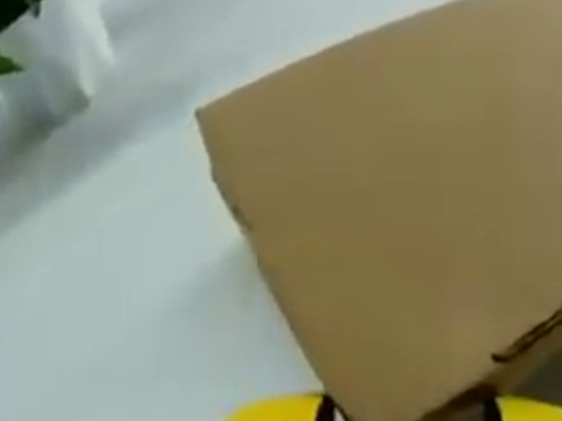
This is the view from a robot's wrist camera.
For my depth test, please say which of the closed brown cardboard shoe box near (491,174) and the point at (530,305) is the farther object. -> The closed brown cardboard shoe box near (491,174).
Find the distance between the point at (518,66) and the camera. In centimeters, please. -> 14 cm.
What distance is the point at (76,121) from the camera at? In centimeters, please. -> 41 cm.
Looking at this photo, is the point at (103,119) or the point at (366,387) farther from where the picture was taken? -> The point at (103,119).
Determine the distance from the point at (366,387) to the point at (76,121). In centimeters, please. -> 42 cm.
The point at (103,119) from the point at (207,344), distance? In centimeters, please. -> 27 cm.
